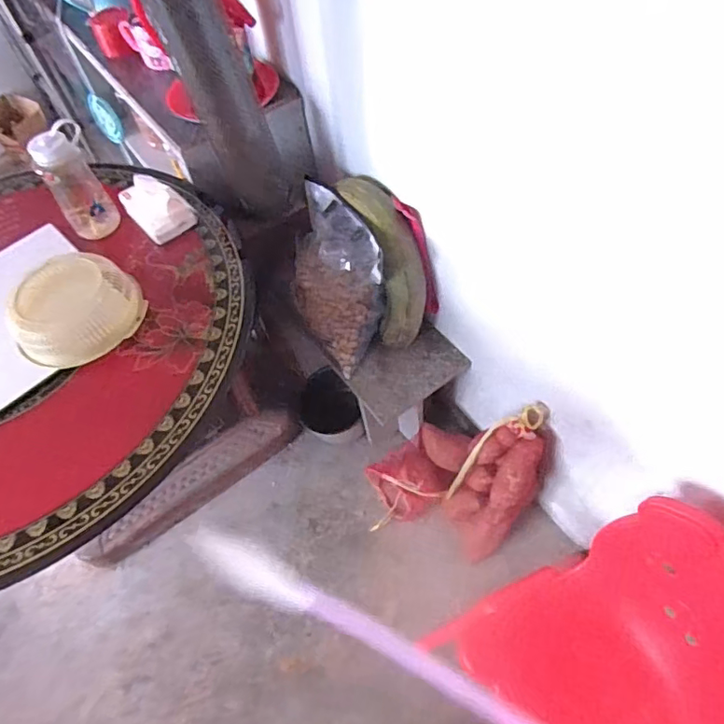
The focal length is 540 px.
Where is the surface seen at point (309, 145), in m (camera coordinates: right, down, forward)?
(-0.124, -0.511, 1.275)

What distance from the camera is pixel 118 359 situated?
3.119ft

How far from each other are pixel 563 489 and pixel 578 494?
51 millimetres

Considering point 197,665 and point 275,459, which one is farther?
point 275,459

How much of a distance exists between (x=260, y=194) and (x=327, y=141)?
0.23 metres

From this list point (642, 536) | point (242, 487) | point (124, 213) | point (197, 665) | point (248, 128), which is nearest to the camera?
point (642, 536)

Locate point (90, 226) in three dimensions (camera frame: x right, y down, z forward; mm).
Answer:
(-545, -273, 1088)

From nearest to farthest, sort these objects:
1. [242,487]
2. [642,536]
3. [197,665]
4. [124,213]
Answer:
[642,536], [124,213], [197,665], [242,487]

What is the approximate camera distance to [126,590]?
4.287 ft

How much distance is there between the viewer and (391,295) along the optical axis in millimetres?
1131

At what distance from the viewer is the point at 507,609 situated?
944 mm

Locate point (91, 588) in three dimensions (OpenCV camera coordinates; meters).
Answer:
(-0.649, 0.543, 1.301)

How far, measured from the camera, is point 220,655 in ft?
4.02

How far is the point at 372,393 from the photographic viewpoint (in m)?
1.21

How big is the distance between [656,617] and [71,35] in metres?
1.94

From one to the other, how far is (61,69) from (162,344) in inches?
48.83

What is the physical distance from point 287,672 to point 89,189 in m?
1.09

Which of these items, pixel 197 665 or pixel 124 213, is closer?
pixel 124 213

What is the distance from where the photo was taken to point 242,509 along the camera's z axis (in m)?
1.43

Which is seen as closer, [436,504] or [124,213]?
[124,213]

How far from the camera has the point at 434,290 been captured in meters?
1.18

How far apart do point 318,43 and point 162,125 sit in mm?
482

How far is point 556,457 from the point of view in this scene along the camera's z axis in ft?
3.78
